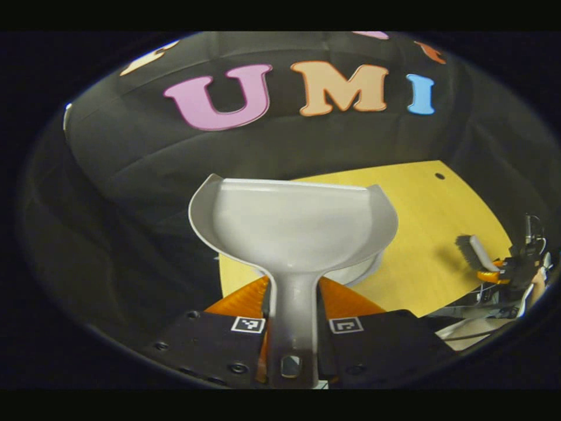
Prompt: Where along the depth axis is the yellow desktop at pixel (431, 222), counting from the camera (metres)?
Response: 0.441 metres.

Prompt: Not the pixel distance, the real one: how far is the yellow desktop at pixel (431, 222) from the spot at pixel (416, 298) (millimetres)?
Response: 282 millimetres.

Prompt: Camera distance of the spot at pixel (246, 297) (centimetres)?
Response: 10.1 centimetres.

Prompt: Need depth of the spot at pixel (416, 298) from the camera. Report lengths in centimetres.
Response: 31.4 centimetres.

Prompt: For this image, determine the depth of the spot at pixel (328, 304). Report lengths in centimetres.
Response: 9.1 centimetres.

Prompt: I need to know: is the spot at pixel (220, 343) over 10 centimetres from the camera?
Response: No.

